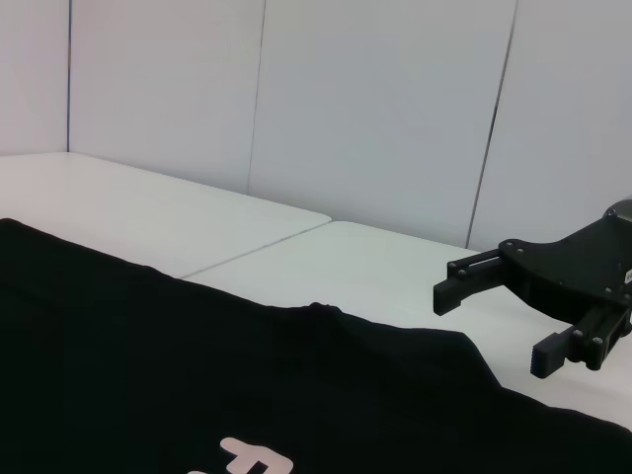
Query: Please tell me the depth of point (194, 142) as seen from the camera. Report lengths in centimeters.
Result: approx. 101 cm
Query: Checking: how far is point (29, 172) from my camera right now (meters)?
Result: approx. 0.93 m
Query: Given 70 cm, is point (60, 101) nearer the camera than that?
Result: no
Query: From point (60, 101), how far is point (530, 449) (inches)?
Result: approx. 39 in
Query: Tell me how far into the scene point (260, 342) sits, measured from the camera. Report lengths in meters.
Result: approx. 0.47 m
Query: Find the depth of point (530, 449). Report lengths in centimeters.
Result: approx. 38 cm
